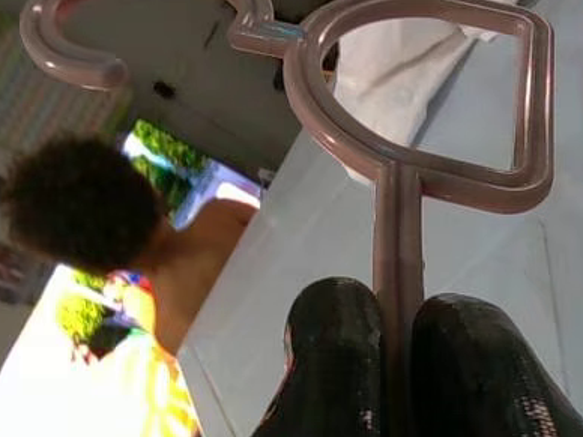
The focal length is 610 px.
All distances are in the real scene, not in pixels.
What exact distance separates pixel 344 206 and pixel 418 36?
0.405 feet

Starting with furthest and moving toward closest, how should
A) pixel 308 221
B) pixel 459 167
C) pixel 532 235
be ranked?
pixel 308 221
pixel 532 235
pixel 459 167

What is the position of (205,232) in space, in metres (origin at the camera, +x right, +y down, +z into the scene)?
(-0.126, 0.022, 0.930)

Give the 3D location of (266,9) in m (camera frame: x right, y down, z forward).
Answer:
(-0.005, -0.049, 0.151)

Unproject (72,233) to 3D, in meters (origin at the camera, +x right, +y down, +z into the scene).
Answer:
(-0.311, 0.024, 0.920)

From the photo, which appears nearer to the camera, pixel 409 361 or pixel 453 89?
pixel 409 361

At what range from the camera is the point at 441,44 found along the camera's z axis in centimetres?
36.3

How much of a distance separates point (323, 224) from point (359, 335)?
1.263 ft

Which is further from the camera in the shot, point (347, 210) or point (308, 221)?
point (308, 221)

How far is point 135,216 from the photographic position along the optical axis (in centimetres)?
93.4

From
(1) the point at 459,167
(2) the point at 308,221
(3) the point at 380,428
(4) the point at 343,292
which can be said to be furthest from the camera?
(2) the point at 308,221

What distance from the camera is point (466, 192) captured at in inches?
4.67

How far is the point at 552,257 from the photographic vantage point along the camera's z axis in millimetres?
194

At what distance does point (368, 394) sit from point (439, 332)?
0.061ft

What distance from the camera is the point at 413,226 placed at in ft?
0.359

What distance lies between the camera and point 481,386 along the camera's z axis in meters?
0.065

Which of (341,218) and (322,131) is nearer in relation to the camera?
(322,131)

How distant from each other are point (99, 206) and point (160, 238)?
94 millimetres

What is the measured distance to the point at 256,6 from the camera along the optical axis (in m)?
0.152

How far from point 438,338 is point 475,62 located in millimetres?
297

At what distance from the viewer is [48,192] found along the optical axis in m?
0.923

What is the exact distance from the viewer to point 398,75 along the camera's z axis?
1.266 feet
